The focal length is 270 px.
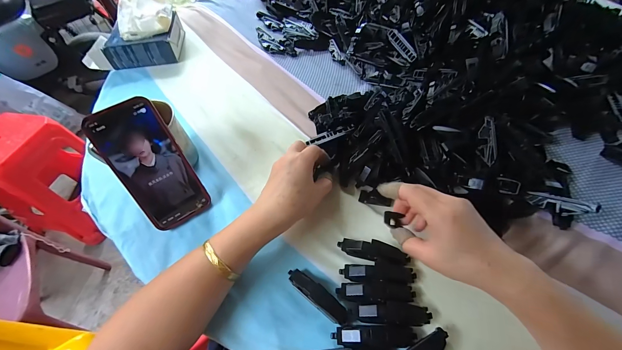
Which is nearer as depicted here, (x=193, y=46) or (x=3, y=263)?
(x=193, y=46)

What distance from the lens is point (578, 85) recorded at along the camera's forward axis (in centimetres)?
42.2

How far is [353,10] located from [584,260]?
0.588 m

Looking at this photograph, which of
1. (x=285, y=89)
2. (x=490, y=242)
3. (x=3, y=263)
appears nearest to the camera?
(x=490, y=242)

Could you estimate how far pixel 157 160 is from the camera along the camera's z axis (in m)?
0.342

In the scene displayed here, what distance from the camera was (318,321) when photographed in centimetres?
28.8

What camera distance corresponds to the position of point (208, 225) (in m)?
0.365

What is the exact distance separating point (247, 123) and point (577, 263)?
0.477 m

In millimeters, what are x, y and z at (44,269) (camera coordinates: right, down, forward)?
(-1204, 426, 1234)

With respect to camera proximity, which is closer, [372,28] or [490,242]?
[490,242]

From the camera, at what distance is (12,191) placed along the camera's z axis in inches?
44.96

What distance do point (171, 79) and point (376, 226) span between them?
52.2 cm

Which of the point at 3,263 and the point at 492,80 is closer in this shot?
the point at 492,80

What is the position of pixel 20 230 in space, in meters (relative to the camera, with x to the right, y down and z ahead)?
(-0.912, 0.173, 0.858)

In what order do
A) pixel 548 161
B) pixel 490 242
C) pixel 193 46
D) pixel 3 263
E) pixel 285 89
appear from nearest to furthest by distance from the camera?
pixel 490 242
pixel 548 161
pixel 285 89
pixel 193 46
pixel 3 263

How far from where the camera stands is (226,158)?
0.428 metres

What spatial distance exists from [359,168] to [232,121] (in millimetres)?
243

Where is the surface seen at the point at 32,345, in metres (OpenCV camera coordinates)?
(-0.679, 0.416, 0.667)

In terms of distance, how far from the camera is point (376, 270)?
0.305 m

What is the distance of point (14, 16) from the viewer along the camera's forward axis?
5.081 feet

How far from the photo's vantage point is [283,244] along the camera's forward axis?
13.38 inches

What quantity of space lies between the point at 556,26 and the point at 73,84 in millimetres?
2563

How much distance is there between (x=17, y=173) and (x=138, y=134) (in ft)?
4.115
